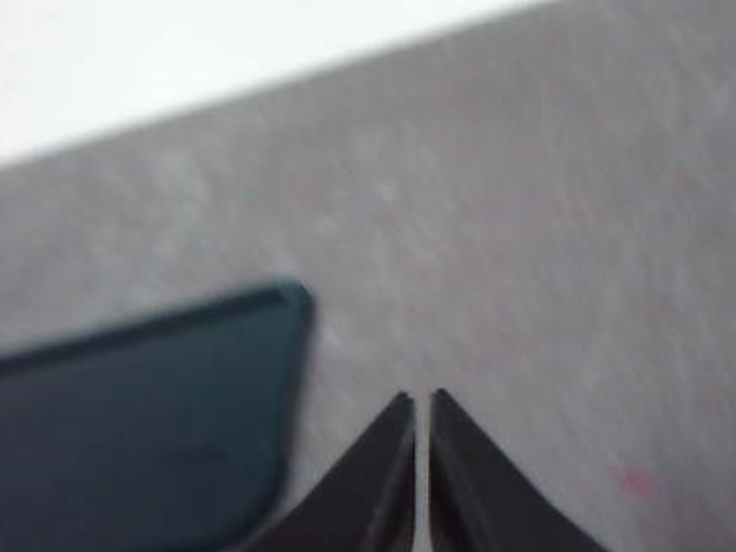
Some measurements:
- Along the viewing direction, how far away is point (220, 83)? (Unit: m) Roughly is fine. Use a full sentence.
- In this image, the depth of point (220, 83) is roughly 0.72 meters.
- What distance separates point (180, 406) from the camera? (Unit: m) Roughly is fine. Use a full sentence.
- The z-distance from the camera to point (180, 406) is 0.36 meters.
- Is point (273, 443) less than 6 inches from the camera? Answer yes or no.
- no
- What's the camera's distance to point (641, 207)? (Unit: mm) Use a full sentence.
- From where the picture was taken, point (641, 207) is about 371 millimeters away.
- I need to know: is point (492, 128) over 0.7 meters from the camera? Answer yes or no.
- no
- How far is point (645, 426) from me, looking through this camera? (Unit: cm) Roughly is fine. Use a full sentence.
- Point (645, 426) sits 27 centimeters from the camera.
